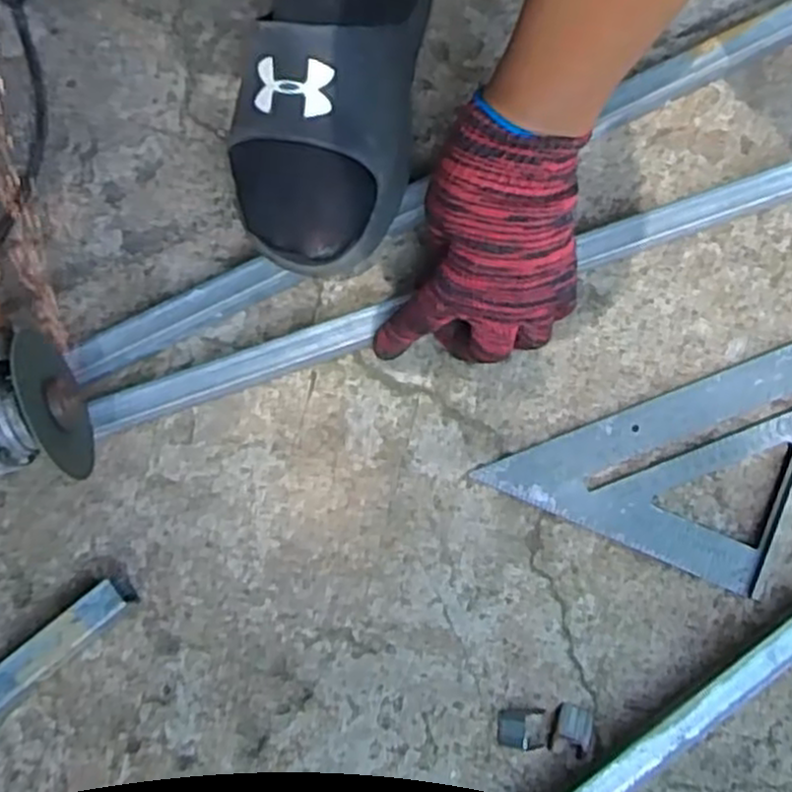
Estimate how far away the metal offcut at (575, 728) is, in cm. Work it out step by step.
Edge pixels: (583, 707), (583, 754)
Real span ≈ 2.7 cm
Span in the image = 754 - 707 = 47 px
Focal length ≈ 760 px
Depth = focal length * real span / span in the image = 760 * 2.7 / 47 = 43.7 cm
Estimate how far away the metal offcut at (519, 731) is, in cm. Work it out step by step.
Edge pixels: (497, 713), (545, 713)
Real span ≈ 2.7 cm
Span in the image = 545 - 497 = 48 px
Depth = focal length * real span / span in the image = 760 * 2.7 / 48 = 42.8 cm
